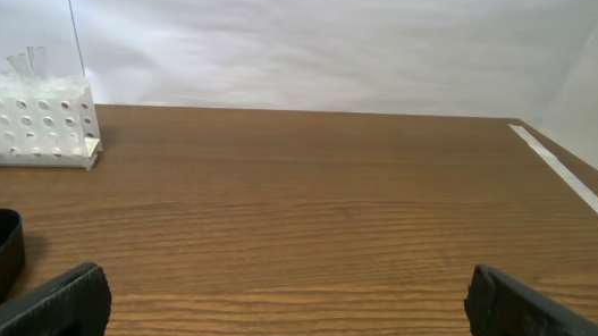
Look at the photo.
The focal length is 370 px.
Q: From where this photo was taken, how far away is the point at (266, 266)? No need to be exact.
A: That's 0.33 m.
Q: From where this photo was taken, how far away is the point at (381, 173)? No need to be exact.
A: That's 0.49 m.
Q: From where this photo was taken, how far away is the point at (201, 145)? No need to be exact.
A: That's 0.50 m.
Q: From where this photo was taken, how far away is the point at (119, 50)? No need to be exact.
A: That's 0.55 m.
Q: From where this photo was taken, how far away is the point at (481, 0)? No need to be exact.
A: That's 0.59 m.
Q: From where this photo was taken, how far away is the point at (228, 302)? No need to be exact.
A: That's 0.29 m.
